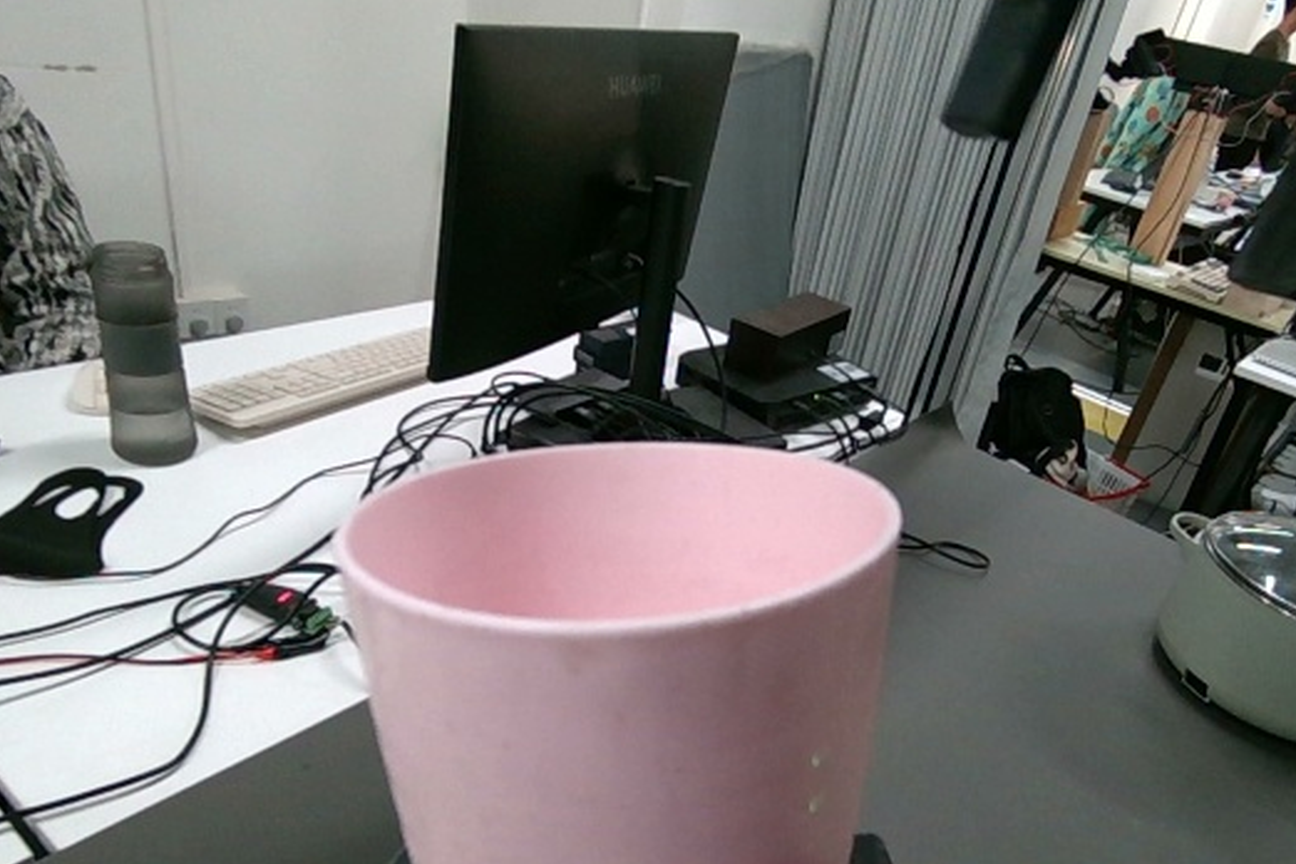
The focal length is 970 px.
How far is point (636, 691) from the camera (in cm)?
9.4
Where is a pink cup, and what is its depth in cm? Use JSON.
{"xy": [626, 641], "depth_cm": 9.2}
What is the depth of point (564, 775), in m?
0.099
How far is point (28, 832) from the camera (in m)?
0.612
